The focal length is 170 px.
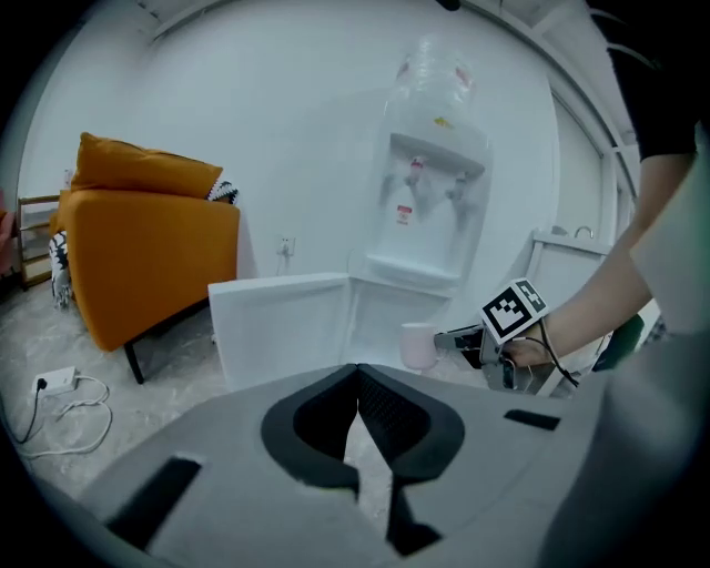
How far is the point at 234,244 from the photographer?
705mm

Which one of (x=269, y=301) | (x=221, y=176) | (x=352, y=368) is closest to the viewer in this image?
(x=352, y=368)

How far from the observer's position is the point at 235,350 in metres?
0.234

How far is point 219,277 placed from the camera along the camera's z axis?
0.640 metres

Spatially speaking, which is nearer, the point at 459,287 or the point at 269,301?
the point at 269,301

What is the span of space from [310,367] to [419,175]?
542 millimetres

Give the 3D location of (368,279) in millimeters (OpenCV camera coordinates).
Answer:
(30, -11, 388)

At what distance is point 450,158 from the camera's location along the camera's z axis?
1.009 ft

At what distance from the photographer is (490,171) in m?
0.308

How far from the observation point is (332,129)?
57.8cm

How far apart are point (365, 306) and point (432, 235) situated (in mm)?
256

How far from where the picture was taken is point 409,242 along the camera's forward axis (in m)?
0.392

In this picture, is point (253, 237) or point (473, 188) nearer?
point (473, 188)

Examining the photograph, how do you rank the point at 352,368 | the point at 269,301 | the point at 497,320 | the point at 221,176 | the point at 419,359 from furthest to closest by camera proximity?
the point at 221,176, the point at 419,359, the point at 269,301, the point at 497,320, the point at 352,368

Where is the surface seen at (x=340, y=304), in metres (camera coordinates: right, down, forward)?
(-0.041, 0.053, 0.423)

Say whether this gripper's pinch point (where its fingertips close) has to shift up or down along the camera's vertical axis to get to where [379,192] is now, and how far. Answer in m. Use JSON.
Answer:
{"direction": "up", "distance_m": 0.261}

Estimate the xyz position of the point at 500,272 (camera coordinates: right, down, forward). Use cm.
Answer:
(80.9, -6.4, 76.6)

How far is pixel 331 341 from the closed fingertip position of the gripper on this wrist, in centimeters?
36.2

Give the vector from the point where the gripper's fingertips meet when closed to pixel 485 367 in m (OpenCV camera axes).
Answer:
(0.198, 0.081, 0.102)

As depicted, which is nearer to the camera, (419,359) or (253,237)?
(419,359)

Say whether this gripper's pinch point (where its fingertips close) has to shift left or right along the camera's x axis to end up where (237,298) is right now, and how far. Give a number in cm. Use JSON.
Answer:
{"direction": "left", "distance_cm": 18.4}

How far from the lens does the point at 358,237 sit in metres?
0.372

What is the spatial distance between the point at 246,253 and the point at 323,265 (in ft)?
1.305

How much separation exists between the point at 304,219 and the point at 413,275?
55.1cm

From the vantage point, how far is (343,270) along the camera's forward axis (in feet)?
2.483

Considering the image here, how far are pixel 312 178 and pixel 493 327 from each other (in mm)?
785

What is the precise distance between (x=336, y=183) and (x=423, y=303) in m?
0.588
